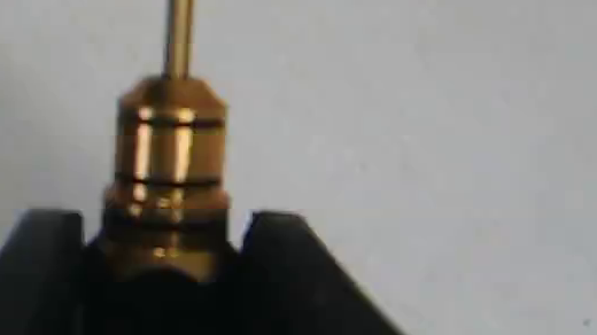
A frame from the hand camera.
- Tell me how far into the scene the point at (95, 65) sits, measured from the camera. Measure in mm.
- 238 millimeters
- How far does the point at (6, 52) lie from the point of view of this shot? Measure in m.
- 0.233 meters
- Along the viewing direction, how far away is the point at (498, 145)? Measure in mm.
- 259 millimeters
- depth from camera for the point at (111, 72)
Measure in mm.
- 239 millimeters
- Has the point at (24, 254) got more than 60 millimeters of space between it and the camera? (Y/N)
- Y
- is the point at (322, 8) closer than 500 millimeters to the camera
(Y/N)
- Y
